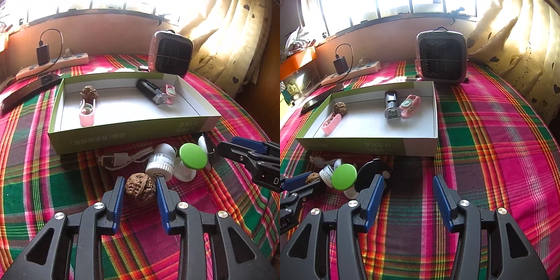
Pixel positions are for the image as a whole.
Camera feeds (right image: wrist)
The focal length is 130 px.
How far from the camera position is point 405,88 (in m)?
0.247

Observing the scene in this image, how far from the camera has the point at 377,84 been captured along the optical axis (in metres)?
0.327

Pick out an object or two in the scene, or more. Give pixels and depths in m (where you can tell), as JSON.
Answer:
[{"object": "curtain", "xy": [526, 54]}, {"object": "small heater", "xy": [441, 59], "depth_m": 0.249}, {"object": "charger", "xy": [340, 65], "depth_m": 0.383}]

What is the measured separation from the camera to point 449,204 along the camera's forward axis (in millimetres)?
76

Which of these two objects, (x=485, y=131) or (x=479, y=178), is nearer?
(x=479, y=178)

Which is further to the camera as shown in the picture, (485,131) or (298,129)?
(298,129)

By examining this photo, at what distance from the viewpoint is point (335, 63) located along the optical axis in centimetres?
36.9

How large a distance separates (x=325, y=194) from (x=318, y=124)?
162 mm

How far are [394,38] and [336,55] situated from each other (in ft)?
0.826

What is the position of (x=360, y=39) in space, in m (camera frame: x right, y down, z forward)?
(-0.253, -0.460, 0.424)

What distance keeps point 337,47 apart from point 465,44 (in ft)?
1.481

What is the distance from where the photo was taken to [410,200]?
13.3cm

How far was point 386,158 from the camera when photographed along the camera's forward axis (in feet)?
0.557

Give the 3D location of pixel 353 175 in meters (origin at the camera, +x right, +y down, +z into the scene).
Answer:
(-0.068, 0.037, 0.122)

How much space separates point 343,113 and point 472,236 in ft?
0.918

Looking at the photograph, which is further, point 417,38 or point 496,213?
point 417,38

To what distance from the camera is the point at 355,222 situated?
5.9 cm

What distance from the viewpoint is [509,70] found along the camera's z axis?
40.2cm
